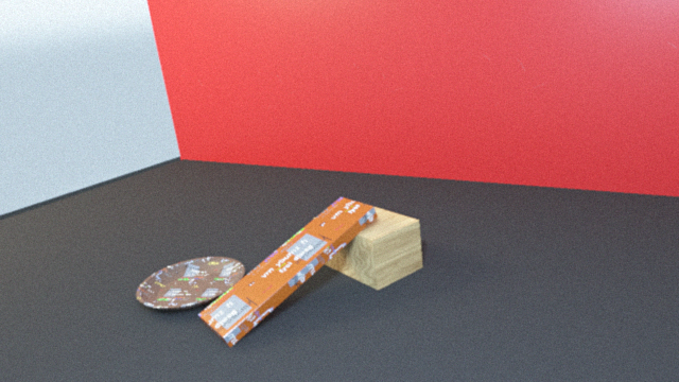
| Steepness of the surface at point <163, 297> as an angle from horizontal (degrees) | 1 |
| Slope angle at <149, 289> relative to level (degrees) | 36 |
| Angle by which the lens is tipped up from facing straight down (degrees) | 72 |
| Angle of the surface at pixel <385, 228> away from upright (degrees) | 88 |
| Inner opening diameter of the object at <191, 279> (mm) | 128 |
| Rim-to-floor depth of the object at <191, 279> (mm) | 13 |
